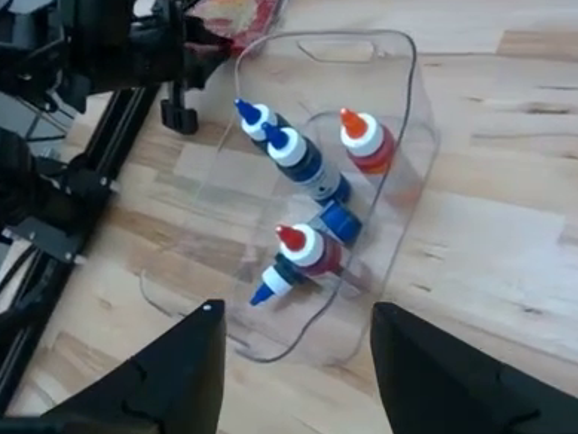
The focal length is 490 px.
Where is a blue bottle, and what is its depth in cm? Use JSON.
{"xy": [302, 162], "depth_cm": 38.6}
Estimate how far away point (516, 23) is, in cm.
41.4
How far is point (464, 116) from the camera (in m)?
0.412
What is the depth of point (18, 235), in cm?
71.3
